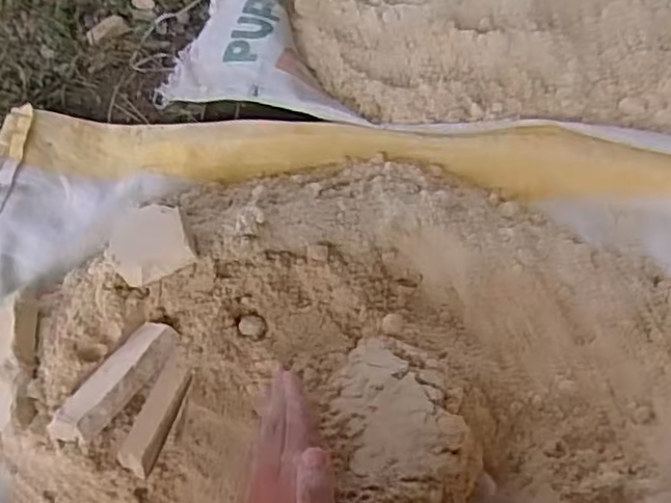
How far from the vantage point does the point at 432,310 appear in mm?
585

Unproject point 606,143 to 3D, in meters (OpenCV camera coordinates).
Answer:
(0.244, -0.097, 0.616)

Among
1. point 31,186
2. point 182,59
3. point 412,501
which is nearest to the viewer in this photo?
point 412,501

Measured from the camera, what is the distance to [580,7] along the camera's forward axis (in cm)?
72.9

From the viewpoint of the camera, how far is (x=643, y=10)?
0.696 meters

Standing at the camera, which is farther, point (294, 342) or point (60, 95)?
point (60, 95)

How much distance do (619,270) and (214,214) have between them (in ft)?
1.174

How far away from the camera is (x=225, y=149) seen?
0.666 metres

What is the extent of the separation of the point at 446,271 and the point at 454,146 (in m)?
0.134

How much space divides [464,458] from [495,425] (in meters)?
0.055

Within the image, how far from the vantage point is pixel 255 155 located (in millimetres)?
670

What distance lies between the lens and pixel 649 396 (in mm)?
524

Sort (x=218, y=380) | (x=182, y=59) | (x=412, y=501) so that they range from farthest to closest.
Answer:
(x=182, y=59), (x=218, y=380), (x=412, y=501)

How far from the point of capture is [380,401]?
0.503 m

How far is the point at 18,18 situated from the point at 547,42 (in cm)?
61.0

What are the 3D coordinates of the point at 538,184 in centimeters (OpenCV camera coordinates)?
(19.2, -6.3, 64.7)

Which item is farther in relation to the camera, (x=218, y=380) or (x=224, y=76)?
(x=224, y=76)

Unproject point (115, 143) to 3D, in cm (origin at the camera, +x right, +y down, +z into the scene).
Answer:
(-22.7, -11.1, 70.8)

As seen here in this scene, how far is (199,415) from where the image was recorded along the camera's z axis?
523 millimetres

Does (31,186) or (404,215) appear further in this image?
(31,186)

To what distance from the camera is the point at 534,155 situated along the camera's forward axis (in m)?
0.638

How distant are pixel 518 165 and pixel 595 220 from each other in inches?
3.40

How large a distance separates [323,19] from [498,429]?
47.3 centimetres
